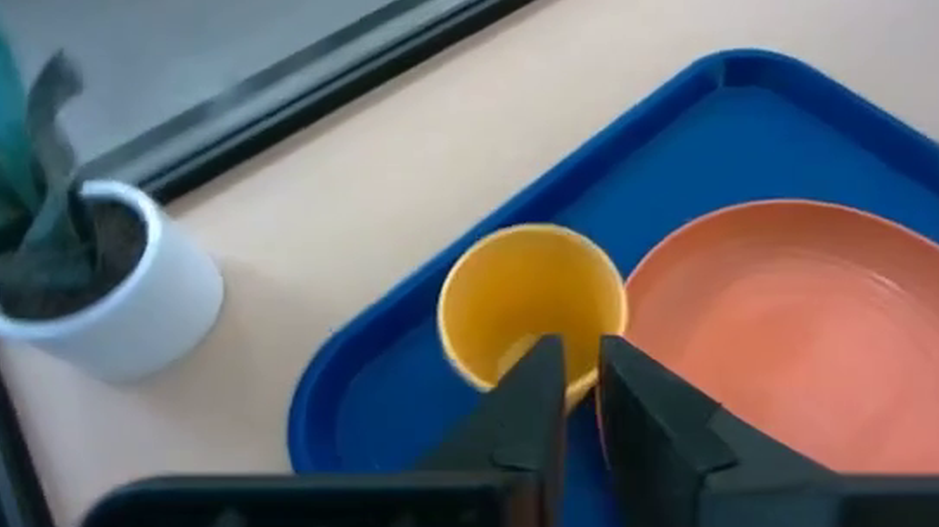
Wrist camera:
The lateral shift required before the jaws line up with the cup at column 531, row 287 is 0.01 m to the left.
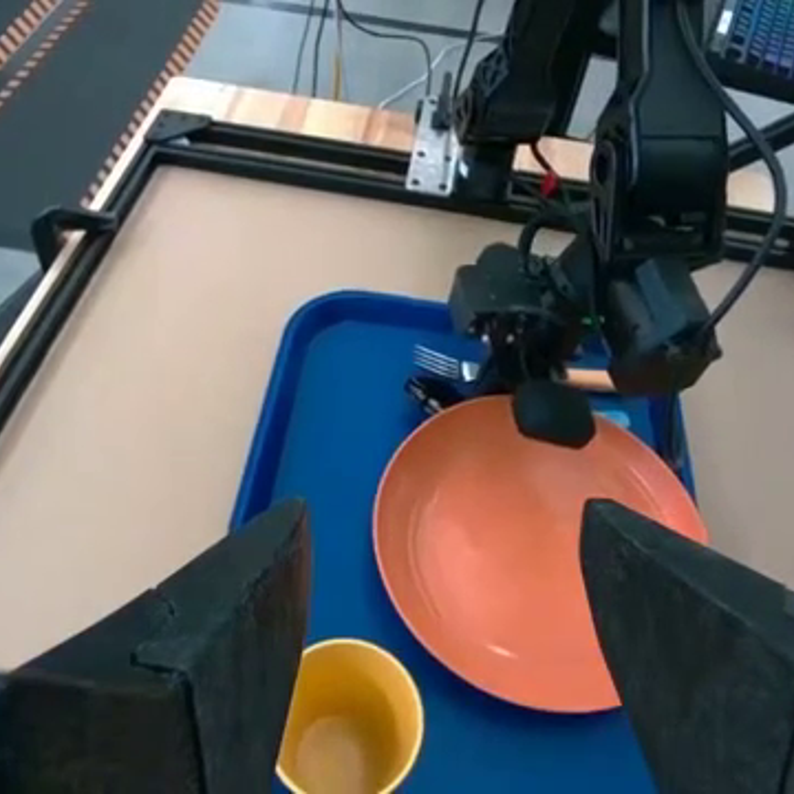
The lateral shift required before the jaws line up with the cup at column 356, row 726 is 0.03 m to the left.
